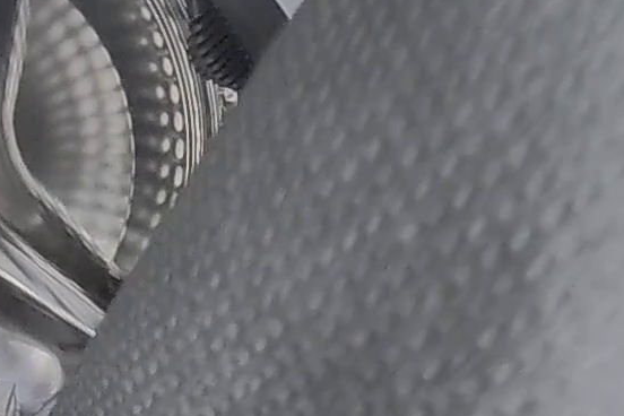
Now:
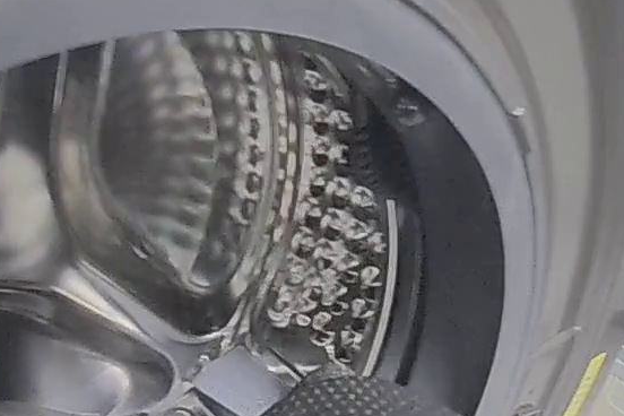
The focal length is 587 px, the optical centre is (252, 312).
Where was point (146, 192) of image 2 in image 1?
[63, 170]
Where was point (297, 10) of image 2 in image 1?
out of view
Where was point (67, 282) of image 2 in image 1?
out of view
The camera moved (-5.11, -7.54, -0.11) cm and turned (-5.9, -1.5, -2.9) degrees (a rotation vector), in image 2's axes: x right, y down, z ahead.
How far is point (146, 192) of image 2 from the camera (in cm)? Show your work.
Same point in image 1: (63, 170)
Lens distortion: too large to triangulate
Depth ≈ 44.0 cm
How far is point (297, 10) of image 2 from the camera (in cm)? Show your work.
Same point in image 1: out of view, so can't triangulate
Depth ≈ 10.8 cm
